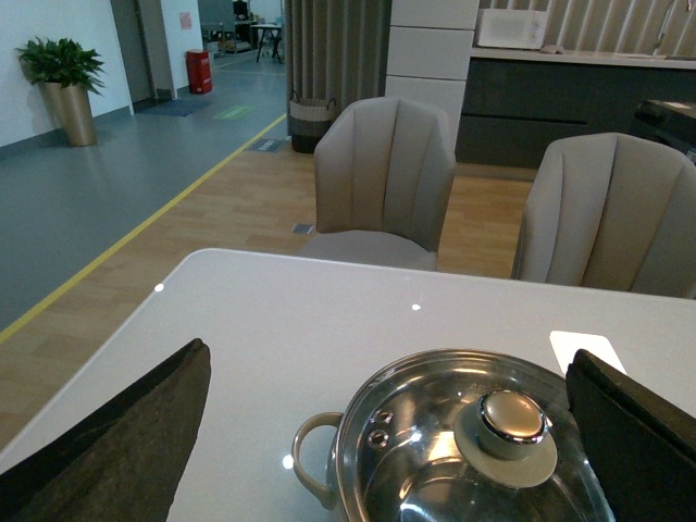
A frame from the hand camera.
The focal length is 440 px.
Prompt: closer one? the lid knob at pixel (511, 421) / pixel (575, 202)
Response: lid knob at pixel (511, 421)

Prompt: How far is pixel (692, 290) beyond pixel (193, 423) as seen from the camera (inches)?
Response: 38.2

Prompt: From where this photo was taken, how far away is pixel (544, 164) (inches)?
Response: 42.5

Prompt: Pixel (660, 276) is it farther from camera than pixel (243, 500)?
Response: Yes

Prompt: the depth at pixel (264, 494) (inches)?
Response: 17.1

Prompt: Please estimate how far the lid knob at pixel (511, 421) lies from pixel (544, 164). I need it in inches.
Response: 37.7

